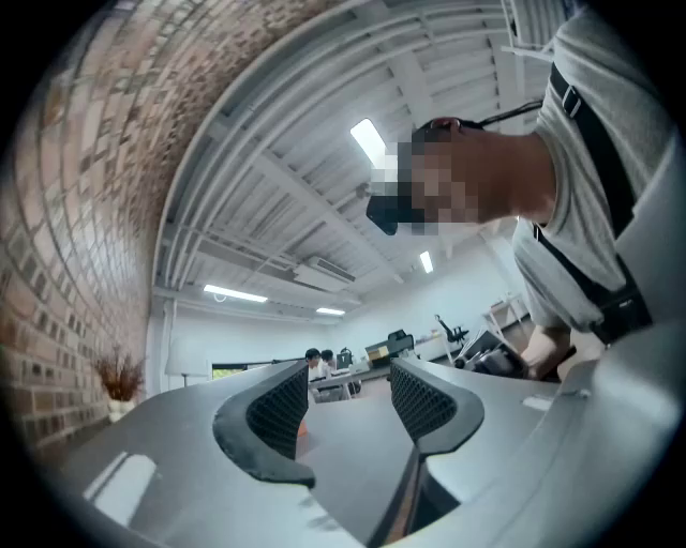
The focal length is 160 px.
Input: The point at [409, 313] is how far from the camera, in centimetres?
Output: 419.1 centimetres
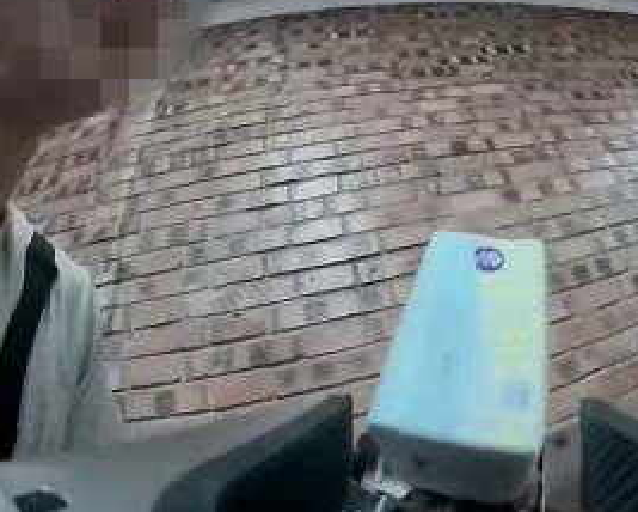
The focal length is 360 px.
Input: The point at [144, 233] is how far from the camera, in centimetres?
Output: 83.0 centimetres
